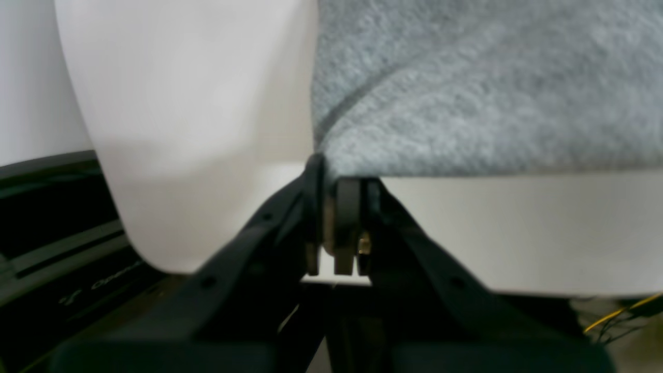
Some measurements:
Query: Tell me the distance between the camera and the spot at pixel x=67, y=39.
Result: The spot at pixel x=67, y=39 appears at a camera distance of 26.4 cm.
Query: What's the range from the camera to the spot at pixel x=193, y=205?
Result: From the viewpoint of this photo, the spot at pixel x=193, y=205 is 24.8 cm away.
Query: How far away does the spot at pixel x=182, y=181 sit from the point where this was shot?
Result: The camera's distance to the spot at pixel x=182, y=181 comes out to 24.7 cm.
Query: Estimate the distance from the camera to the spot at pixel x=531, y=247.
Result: The spot at pixel x=531, y=247 has a depth from the camera of 15.0 cm.
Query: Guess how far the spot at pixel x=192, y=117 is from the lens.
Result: The spot at pixel x=192, y=117 has a depth from the camera of 22.3 cm.
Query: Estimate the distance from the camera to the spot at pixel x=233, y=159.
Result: The spot at pixel x=233, y=159 has a depth from the camera of 21.7 cm.
